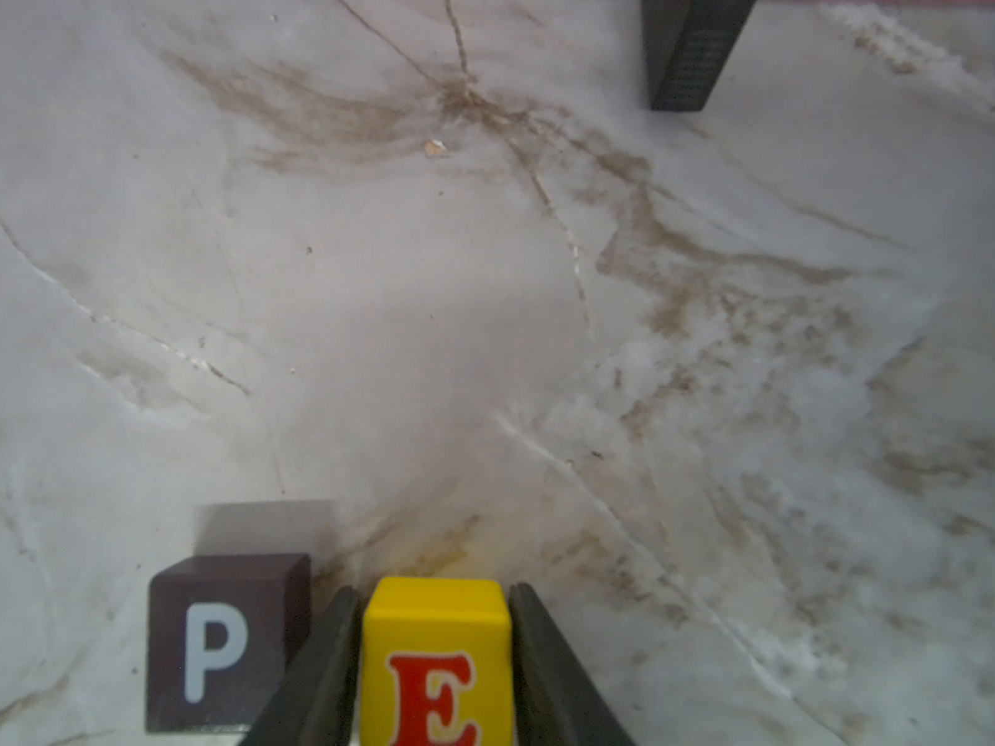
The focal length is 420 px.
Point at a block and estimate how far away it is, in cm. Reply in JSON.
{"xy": [434, 625], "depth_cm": 8.1}
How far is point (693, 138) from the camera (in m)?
0.11
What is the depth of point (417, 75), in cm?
11.4
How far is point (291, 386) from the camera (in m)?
0.11
